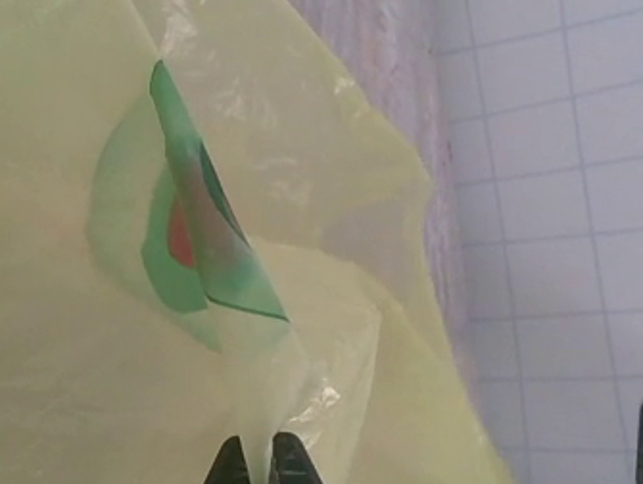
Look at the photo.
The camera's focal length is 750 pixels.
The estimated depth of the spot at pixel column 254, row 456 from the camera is 86 mm.
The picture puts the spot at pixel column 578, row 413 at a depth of 766 mm.
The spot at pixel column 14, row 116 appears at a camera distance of 216 mm.
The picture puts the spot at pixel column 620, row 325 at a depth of 751 mm.
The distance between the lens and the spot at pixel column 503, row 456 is 794 mm.
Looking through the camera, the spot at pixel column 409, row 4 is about 714 mm away.
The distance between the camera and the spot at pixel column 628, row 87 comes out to 754 mm.
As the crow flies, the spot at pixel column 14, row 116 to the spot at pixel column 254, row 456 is 167 mm.
